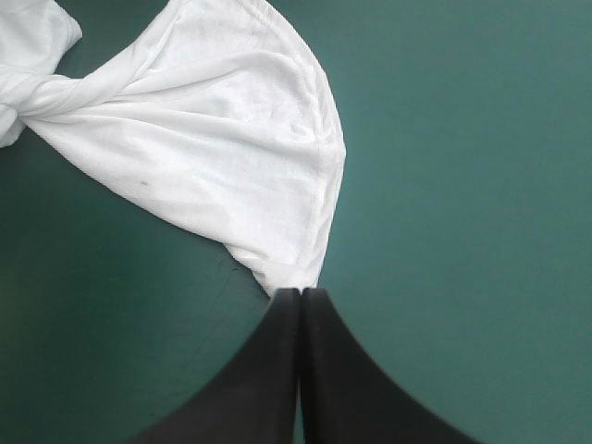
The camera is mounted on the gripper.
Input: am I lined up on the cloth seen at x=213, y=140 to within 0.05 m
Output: nope
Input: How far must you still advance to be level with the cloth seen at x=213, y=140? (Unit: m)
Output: about 0.308 m
